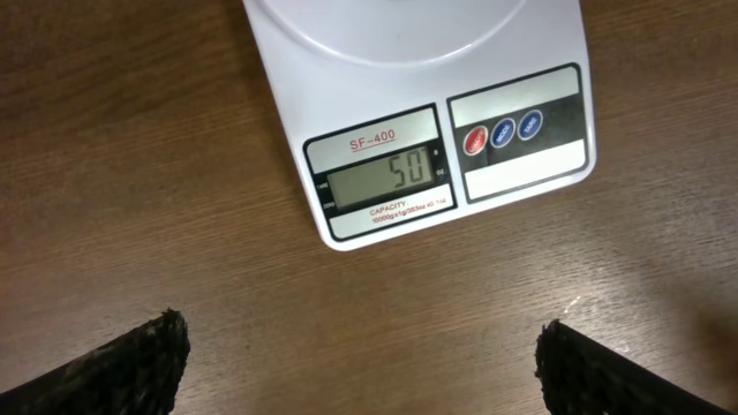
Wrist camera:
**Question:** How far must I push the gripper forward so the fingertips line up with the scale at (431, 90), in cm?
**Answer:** 11.7 centimeters

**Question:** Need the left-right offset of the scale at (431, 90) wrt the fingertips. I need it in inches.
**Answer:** 1.2 inches right

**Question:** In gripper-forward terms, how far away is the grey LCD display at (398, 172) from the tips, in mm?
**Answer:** 109 millimeters

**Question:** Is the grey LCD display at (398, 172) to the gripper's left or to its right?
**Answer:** right

